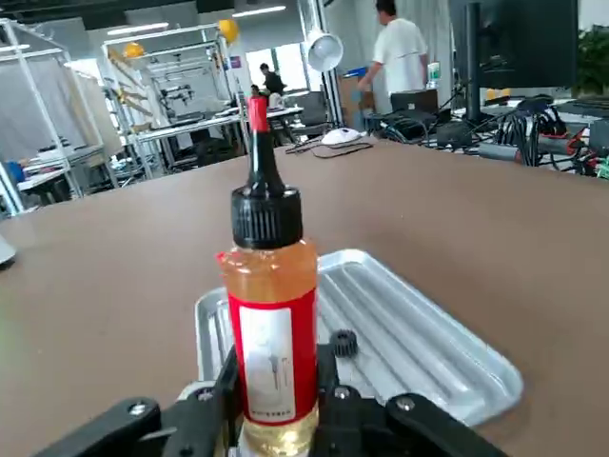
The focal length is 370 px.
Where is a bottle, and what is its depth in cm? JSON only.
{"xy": [269, 270], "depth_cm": 10.7}
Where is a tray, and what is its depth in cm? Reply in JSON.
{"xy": [415, 349], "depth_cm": 27.7}
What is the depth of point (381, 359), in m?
0.277
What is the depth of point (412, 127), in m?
1.072
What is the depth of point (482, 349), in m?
0.253
